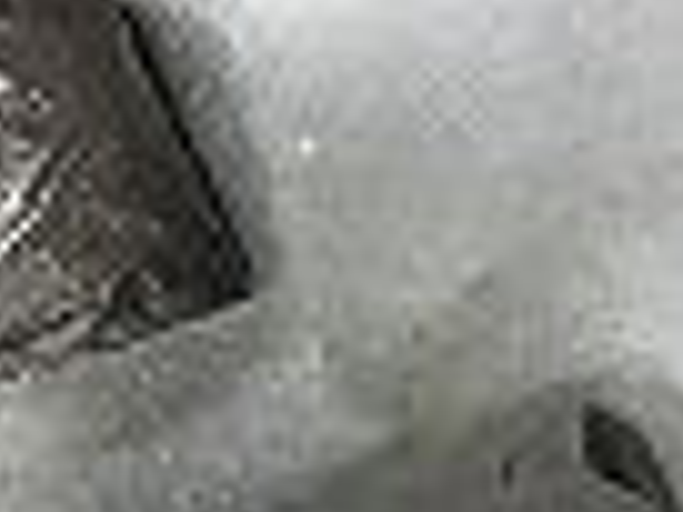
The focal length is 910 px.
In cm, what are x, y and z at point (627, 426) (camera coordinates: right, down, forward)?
(19.3, 11.6, 62.3)

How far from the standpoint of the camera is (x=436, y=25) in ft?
2.262

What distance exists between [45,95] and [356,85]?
0.776 feet

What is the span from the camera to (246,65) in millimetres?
756

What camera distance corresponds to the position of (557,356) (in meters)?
0.674

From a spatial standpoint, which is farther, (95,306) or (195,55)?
(195,55)

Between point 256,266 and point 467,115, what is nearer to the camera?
point 467,115

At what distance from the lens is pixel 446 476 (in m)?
0.716

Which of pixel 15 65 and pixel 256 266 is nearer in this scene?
pixel 15 65

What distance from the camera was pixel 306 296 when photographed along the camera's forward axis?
2.468 ft

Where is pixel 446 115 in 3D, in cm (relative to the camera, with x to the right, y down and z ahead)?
(7.8, -10.5, 69.2)

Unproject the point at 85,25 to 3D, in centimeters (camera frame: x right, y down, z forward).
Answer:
(-19.1, -17.2, 67.3)

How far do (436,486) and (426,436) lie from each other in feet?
0.134

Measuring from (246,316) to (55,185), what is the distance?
21.2 cm

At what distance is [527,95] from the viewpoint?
2.191 feet

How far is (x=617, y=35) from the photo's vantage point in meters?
0.641

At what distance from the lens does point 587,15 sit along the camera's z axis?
64.8 centimetres

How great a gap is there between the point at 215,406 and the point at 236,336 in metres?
0.069

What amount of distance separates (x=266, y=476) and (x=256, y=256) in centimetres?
19.4

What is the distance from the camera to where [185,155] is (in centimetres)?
73.1

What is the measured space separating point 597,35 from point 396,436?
0.338 meters

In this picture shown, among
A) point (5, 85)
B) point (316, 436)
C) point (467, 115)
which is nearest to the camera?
point (5, 85)

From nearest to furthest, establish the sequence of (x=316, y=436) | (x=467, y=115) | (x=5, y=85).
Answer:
(x=5, y=85)
(x=467, y=115)
(x=316, y=436)
